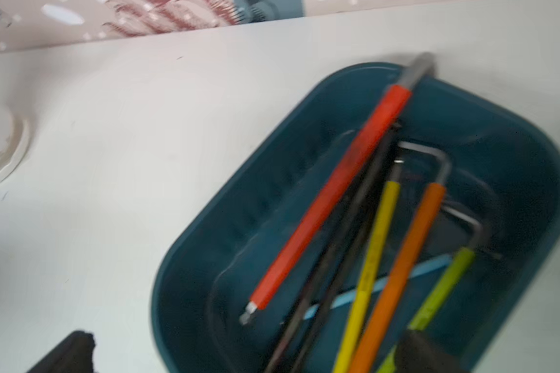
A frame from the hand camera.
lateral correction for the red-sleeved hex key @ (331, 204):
right
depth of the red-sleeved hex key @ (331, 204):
0.235 m
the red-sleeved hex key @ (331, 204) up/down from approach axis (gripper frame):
down 0.043 m
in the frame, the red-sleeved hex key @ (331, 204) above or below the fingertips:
above
